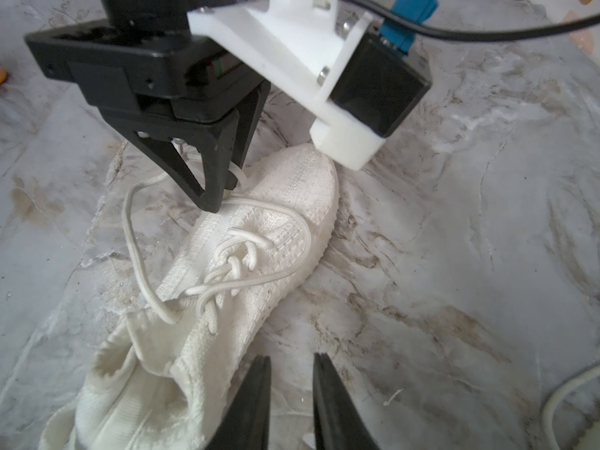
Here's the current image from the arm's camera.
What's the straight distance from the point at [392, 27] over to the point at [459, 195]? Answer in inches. Just about 7.5in.
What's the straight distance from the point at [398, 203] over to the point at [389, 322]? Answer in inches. Just about 3.8in.
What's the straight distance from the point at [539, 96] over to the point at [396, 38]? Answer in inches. Just about 12.0in.
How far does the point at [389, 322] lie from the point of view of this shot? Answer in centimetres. Looks like 19.7cm.
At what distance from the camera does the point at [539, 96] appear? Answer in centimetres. Around 28.3cm.
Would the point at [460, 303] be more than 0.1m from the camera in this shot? Yes.
